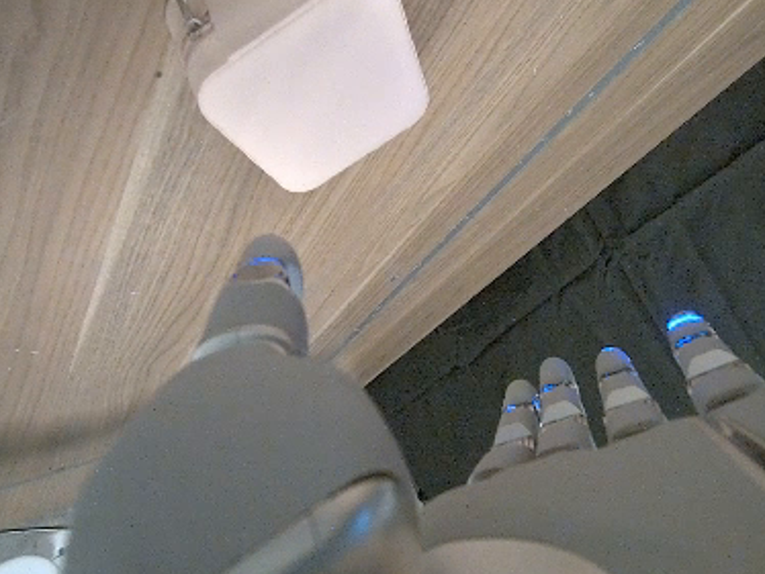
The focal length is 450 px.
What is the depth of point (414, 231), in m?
0.506
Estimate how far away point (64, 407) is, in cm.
45.5
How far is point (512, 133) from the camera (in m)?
0.437
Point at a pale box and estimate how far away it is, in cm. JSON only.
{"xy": [307, 72], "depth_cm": 20.4}
